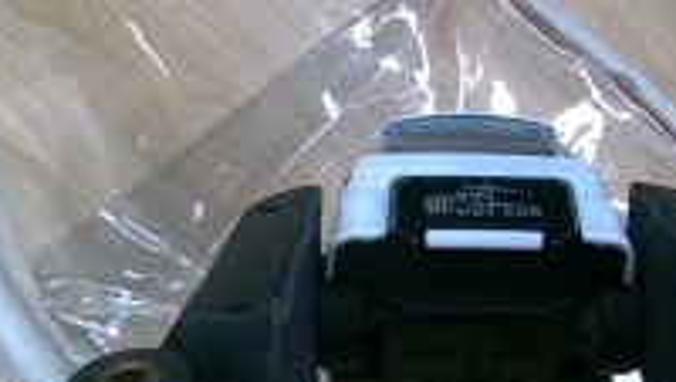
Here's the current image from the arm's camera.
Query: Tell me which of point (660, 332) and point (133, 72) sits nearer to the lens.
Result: point (660, 332)
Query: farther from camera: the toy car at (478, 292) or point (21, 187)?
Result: point (21, 187)
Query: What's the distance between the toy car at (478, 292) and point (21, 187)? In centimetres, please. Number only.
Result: 24.8
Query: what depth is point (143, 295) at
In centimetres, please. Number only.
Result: 28.3
